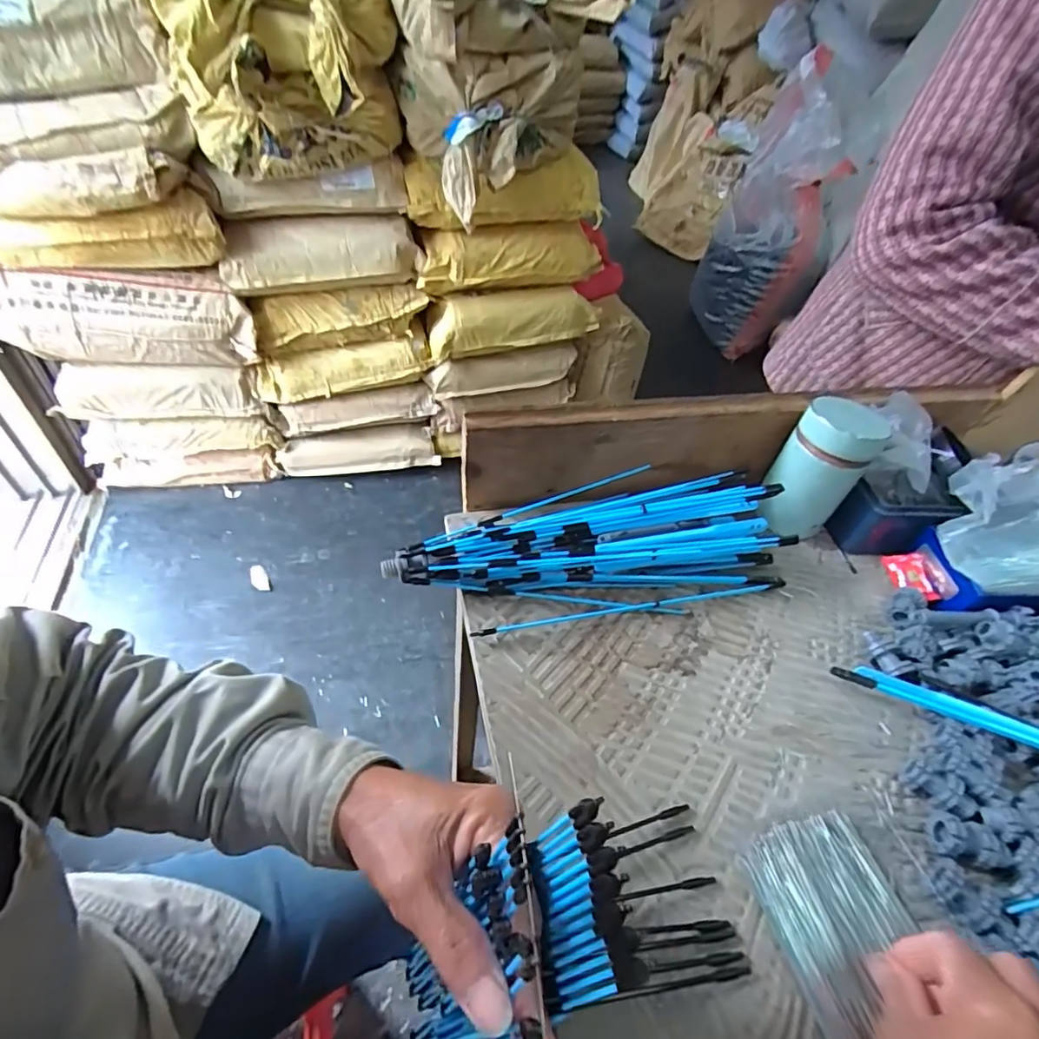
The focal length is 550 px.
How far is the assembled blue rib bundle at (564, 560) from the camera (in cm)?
43.3
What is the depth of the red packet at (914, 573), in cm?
47.3
